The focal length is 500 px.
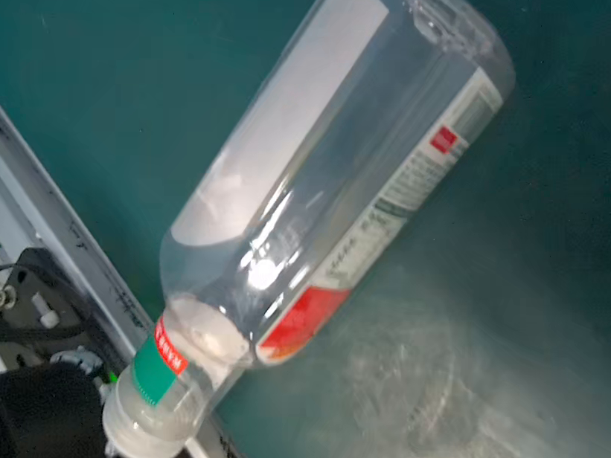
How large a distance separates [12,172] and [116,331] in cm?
12.9

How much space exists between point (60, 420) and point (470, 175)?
200 mm

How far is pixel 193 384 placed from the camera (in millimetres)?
194

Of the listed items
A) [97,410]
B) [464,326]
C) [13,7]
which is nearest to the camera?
[464,326]

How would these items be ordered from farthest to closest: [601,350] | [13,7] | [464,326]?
[13,7]
[464,326]
[601,350]

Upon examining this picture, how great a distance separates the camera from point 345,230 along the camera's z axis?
6.40 inches

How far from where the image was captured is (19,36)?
0.330 meters

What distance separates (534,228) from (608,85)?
0.050m

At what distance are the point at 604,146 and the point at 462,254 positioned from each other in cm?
5.8

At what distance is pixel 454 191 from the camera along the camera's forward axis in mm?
195

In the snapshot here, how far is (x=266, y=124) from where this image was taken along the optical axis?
0.549ft

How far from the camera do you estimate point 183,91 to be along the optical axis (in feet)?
0.861

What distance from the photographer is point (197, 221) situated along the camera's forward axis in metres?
0.184

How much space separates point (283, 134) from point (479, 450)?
0.131 metres

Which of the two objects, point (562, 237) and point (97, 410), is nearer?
point (562, 237)

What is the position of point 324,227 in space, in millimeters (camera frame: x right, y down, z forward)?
(7, 0, 163)

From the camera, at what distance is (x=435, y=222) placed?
0.647 feet

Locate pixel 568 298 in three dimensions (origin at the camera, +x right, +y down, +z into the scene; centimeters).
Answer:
(9.3, 2.3, 17.4)

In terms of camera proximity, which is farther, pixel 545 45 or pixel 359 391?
pixel 359 391

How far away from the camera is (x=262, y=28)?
0.241 meters

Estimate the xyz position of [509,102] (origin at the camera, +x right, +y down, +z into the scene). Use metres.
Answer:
(0.075, -0.043, 0.187)

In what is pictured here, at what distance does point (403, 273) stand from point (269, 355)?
6.2 cm

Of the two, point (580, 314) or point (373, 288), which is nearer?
point (580, 314)
